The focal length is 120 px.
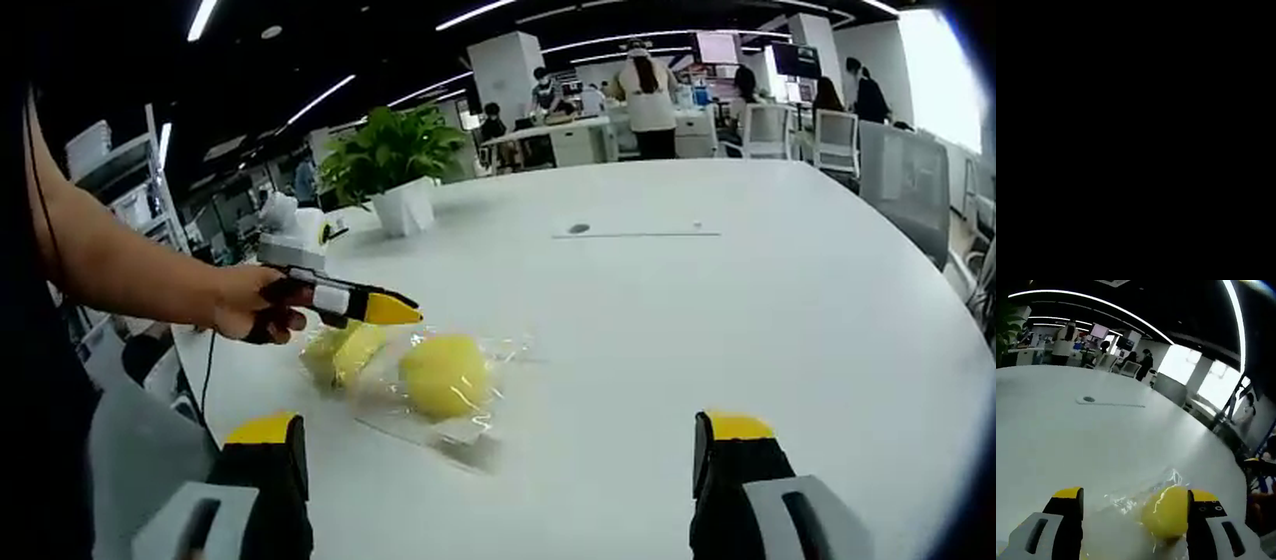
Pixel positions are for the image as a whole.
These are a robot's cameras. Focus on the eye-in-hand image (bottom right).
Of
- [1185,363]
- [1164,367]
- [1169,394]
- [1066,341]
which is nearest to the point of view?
[1169,394]

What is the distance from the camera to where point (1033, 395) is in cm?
26.9

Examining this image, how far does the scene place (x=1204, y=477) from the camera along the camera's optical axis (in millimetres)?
261

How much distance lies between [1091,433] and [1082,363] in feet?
9.747

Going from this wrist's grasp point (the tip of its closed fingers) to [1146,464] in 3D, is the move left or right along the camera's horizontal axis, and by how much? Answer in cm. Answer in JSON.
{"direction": "right", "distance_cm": 2.3}

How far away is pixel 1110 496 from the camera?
145mm

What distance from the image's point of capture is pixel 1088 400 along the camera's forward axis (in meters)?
0.370

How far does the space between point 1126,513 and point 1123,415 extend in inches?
11.18

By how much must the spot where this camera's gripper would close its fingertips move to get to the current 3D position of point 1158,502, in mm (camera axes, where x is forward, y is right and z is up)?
(15, 32, -43)

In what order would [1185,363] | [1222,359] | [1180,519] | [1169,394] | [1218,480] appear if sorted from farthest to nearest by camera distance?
1. [1185,363]
2. [1222,359]
3. [1169,394]
4. [1218,480]
5. [1180,519]

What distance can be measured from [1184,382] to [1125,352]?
2.661m

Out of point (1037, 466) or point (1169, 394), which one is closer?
point (1037, 466)

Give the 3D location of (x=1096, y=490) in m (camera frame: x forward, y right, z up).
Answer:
(0.145, -0.055, -0.096)

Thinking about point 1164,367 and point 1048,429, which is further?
point 1164,367

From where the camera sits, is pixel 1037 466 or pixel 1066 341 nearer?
pixel 1037 466

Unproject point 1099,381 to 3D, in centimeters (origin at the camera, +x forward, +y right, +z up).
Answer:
(60.1, -19.0, 20.1)

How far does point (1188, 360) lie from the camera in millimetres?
4430

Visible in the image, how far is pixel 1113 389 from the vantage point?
57.1cm

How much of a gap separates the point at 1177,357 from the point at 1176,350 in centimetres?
37.8

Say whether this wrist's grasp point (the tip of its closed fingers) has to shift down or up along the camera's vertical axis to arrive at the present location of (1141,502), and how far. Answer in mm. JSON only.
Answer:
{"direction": "down", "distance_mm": 58}

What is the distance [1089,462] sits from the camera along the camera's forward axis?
182 mm

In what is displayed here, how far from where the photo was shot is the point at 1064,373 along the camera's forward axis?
21.23 inches

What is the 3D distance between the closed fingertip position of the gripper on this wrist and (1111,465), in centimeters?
8.8

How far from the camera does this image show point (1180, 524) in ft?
0.348

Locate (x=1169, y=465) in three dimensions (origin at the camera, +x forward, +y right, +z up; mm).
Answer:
(256, 75, -100)

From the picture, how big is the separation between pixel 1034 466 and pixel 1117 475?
0.135m

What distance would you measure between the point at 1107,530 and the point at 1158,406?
57.6cm
